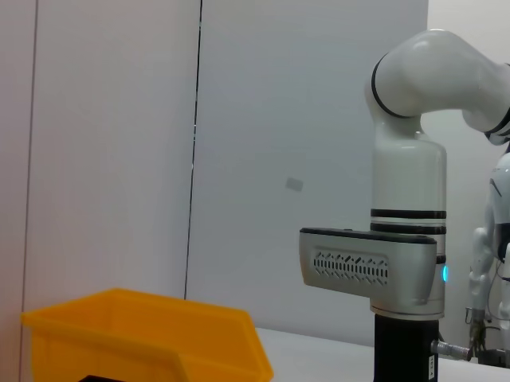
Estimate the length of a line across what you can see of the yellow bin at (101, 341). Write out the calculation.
Actual span ≈ 22.3 cm
Edges: (32, 335), (256, 335)
Apparent span = 256 - 32 = 224 px
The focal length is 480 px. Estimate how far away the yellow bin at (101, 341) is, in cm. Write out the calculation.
Depth = focal length · actual span / apparent span = 480 · 22.3 / 224 = 47.8 cm
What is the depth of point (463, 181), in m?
2.401
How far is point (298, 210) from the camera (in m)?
0.851
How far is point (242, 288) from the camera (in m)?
0.879
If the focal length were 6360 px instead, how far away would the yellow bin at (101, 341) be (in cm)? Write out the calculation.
Depth = focal length · actual span / apparent span = 6360 · 22.3 / 224 = 633.2 cm
